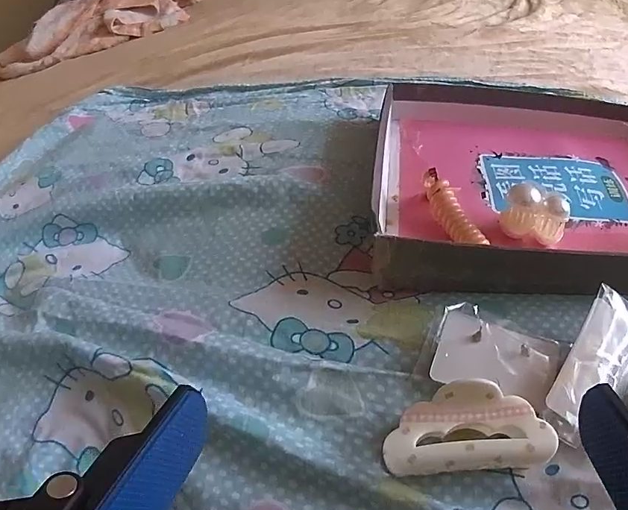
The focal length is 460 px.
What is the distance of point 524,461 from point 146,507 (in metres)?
0.156

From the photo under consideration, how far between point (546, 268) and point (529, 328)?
0.115 ft

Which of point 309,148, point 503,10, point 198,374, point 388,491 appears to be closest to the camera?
point 388,491

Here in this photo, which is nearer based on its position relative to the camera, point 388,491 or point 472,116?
point 388,491

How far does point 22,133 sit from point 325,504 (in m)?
0.601

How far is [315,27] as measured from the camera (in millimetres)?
682

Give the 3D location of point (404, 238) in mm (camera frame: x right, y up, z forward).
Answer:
(47, 9, 238)

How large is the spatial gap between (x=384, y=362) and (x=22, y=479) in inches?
8.47

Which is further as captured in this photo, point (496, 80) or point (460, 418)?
point (496, 80)

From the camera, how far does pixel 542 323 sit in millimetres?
229

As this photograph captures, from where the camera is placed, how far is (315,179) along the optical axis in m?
0.344

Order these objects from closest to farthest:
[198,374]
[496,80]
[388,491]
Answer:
1. [388,491]
2. [198,374]
3. [496,80]

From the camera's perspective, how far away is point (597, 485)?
6.50 inches

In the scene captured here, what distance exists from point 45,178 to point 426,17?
2.114 ft

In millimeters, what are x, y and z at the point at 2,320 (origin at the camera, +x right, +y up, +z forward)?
(-221, -43, 266)

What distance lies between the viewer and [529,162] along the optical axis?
1.149 ft

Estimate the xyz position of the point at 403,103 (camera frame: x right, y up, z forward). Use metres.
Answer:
(0.080, 0.143, 0.410)

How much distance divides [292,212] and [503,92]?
236 mm

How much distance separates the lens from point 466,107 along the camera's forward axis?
401mm

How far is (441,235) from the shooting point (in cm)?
29.2

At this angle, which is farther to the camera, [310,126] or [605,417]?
[310,126]

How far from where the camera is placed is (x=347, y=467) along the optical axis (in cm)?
18.4

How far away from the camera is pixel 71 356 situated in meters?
0.230
